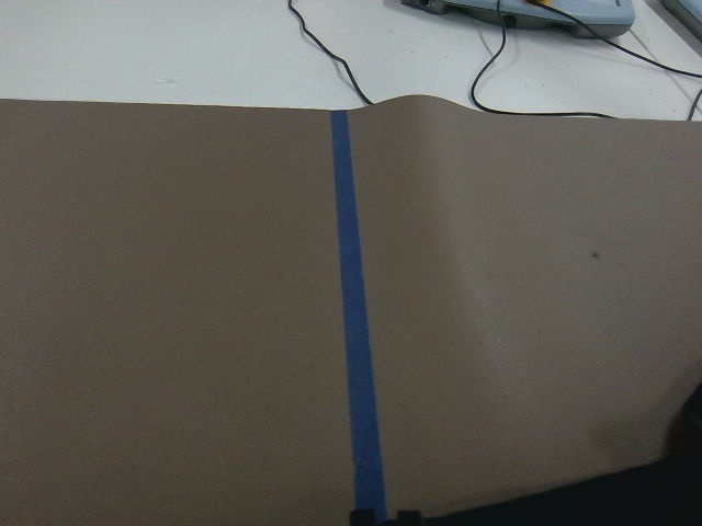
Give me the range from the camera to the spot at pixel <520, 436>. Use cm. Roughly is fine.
roughly 19 centimeters
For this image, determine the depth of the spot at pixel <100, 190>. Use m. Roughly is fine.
roughly 0.25 meters
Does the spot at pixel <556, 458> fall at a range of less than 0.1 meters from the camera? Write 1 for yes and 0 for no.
0
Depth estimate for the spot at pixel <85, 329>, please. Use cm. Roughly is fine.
roughly 20 centimeters
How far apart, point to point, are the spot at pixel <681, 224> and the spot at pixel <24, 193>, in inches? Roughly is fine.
roughly 13 inches
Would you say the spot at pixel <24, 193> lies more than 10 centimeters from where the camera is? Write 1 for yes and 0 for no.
1
